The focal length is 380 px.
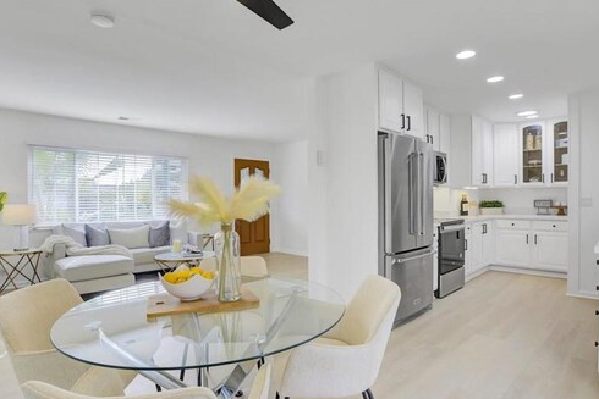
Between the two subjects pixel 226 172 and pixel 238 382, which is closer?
pixel 238 382

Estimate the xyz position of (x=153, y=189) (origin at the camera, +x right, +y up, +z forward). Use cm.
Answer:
(-261, 17, 678)

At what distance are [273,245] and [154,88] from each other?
5.02m

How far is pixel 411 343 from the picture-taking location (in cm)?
306

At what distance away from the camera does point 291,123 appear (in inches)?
247

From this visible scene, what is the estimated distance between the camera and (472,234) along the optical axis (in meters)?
5.31

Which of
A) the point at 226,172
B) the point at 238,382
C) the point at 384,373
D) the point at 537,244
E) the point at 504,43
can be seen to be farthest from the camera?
the point at 226,172

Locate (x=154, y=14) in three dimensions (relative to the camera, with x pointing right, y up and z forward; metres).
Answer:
(-0.95, 1.22, 2.53)

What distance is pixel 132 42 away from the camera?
302 cm

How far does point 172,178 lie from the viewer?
7072mm

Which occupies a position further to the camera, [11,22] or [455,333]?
[455,333]

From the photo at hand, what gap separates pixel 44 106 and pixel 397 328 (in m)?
5.16

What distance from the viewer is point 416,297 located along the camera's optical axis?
12.2 ft

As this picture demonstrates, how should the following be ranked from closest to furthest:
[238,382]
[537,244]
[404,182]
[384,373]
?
1. [238,382]
2. [384,373]
3. [404,182]
4. [537,244]

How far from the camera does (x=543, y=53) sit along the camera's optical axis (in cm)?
323

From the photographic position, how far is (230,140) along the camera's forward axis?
7.89 metres

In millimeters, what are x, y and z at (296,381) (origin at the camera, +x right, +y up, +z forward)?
(-12, -731, 1497)

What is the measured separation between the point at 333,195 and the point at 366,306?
6.39ft

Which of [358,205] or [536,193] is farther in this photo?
[536,193]

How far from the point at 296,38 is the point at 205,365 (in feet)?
8.03

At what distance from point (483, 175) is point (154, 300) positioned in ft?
17.9

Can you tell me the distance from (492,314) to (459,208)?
2.54m

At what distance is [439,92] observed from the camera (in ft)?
14.4
